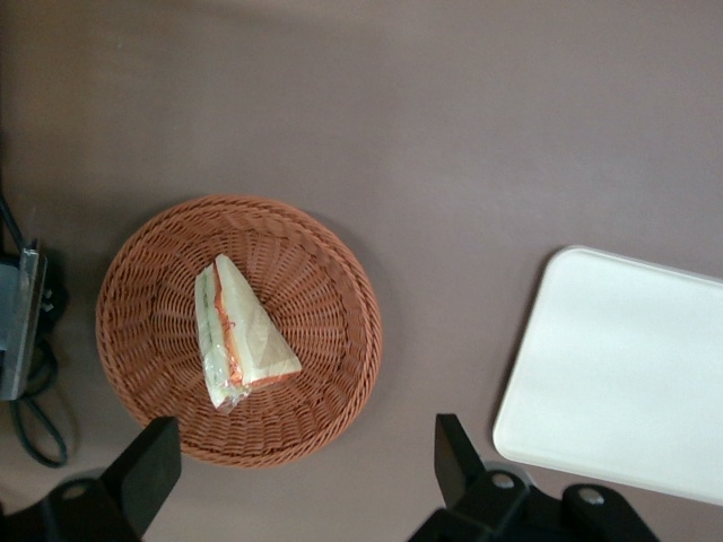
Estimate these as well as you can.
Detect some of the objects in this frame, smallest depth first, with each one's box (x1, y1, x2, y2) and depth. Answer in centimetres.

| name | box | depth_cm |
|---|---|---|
| wrapped sandwich | [195, 254, 302, 412] | 38.9 |
| brown wicker basket | [96, 195, 382, 467] | 47.8 |
| white tray | [494, 247, 723, 505] | 51.5 |

